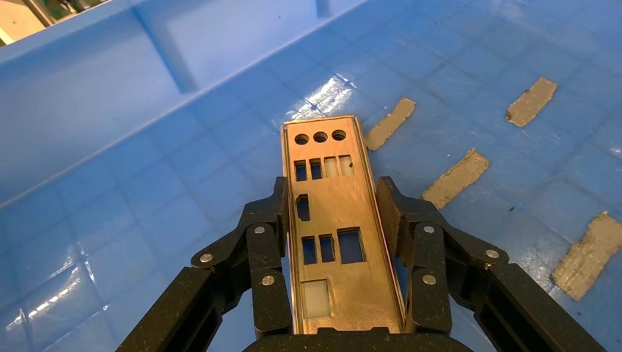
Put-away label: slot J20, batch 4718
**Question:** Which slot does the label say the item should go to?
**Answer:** The item should go to slot J20.

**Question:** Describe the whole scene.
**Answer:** A black two-fingered gripper holds a flat, copper-coloured metal piece with round and rectangular holes cut in it. Below it is a shiny blue surface with a raised blue side, like the inside of a bin. Four rough, tan strips lie on the surface to the right.

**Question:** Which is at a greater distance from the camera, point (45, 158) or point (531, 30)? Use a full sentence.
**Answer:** Given point (45, 158) and point (531, 30), the farther one from the lens is point (531, 30).

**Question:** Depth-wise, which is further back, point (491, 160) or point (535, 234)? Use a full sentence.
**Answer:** Of point (491, 160) and point (535, 234), the one with the larger depth is point (491, 160).

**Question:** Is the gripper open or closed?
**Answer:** Closed around an object

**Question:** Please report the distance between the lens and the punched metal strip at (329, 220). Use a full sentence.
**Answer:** Looking through the camera, the punched metal strip at (329, 220) is about 168mm away.

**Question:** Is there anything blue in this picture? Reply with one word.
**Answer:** Yes

